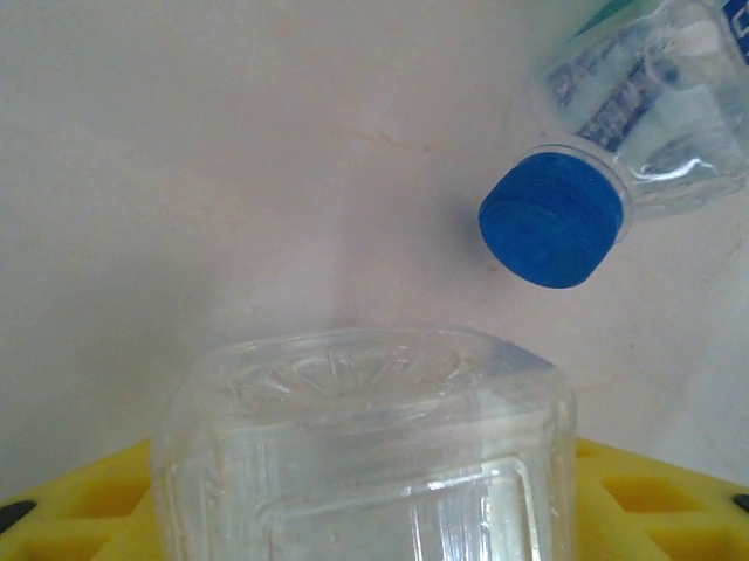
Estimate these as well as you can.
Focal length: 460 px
depth to the blue cap:
4 inches
